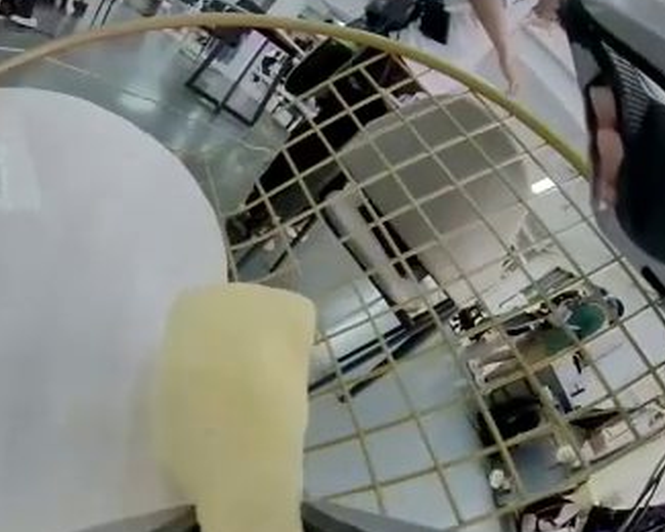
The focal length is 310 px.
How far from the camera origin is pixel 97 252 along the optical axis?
0.18 meters

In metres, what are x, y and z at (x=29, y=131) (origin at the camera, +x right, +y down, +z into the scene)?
(-0.216, -0.123, 0.166)

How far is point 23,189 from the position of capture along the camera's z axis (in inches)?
6.00

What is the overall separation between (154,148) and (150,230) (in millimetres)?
91

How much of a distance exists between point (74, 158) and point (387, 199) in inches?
22.52

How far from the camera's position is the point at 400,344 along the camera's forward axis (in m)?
0.85

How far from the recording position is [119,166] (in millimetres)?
227

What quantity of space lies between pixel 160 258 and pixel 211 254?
0.174 feet

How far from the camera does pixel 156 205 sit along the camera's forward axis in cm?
24.2

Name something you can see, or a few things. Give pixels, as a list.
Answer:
- cloth (238, 451)

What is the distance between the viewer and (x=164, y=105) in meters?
1.72

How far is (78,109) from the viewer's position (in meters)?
0.21

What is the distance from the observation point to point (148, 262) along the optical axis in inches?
8.32

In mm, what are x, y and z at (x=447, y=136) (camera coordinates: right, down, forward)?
(216, -245, 590)

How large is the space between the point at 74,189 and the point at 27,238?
60 millimetres
